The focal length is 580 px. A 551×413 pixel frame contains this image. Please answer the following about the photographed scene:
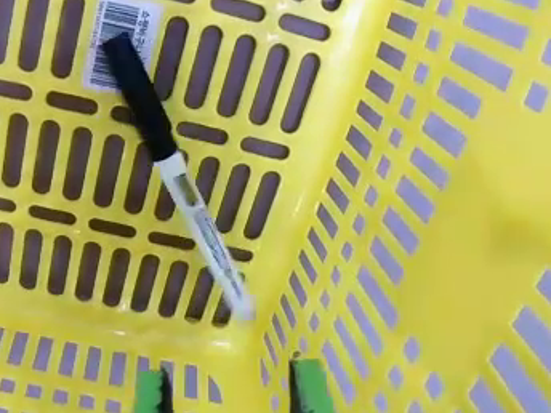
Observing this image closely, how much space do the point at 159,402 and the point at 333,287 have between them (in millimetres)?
110

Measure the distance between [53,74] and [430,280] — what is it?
16.1cm

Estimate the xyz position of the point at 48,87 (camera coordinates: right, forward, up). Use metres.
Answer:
(-0.090, 0.217, 0.049)

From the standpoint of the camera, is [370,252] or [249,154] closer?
[370,252]

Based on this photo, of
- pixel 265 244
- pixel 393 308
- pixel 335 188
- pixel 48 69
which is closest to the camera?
pixel 393 308

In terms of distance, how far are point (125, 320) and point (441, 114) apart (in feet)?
0.59

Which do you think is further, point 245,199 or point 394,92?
point 245,199

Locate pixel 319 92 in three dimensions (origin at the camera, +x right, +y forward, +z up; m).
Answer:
(0.019, 0.238, 0.047)

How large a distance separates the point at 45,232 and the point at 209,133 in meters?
0.09

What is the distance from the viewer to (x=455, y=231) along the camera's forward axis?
0.535ft

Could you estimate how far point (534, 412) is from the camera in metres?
0.12

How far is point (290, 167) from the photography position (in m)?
0.25

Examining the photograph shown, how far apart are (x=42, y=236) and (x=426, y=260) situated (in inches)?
6.67

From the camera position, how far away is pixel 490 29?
0.16 m

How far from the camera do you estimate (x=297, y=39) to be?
0.23 metres

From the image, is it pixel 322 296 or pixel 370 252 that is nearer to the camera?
pixel 370 252

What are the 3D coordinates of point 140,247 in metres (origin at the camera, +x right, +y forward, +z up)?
(-0.061, 0.258, -0.019)

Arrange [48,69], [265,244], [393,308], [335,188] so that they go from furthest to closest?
[265,244]
[335,188]
[48,69]
[393,308]

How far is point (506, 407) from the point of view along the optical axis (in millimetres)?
131

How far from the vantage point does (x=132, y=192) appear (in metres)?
0.24

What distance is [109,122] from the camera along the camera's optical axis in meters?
0.23

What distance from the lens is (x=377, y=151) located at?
8.28 inches

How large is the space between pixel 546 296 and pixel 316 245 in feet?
0.42
